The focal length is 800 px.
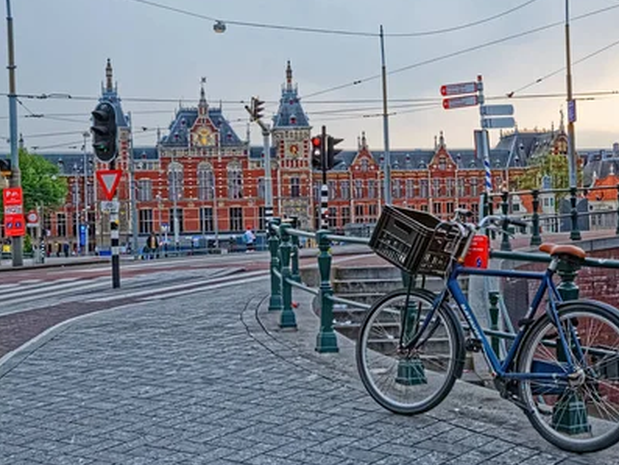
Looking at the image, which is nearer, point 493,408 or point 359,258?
point 493,408

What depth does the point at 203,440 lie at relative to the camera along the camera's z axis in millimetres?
4359

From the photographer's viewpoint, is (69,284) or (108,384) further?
(69,284)

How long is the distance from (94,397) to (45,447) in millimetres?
1202

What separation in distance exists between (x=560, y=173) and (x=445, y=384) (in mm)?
52897

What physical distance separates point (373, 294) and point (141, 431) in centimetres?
681

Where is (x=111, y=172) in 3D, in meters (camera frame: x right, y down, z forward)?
(-3.77, -1.14, 15.25)

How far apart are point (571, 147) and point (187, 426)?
26.7m

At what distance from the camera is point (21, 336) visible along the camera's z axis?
8967 millimetres

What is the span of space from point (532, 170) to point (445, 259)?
59.0 meters

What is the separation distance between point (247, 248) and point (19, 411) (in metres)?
43.8

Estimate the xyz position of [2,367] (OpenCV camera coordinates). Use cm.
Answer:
(-264, 116, 690)

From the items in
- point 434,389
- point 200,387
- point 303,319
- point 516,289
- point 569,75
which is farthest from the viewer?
point 569,75

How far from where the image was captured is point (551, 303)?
157 inches

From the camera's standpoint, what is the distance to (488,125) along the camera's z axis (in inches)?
434

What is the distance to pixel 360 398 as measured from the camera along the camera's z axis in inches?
203

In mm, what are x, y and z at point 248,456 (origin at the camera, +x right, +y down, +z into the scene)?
(-306, 1129, 4033)

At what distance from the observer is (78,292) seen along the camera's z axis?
48.8 feet

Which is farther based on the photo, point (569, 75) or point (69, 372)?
point (569, 75)

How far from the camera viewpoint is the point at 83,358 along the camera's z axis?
7.25 meters

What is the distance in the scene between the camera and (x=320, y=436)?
14.2 ft

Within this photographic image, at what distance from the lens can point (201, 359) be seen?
6.80 meters

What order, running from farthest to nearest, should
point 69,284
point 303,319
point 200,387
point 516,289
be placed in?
point 69,284 → point 516,289 → point 303,319 → point 200,387
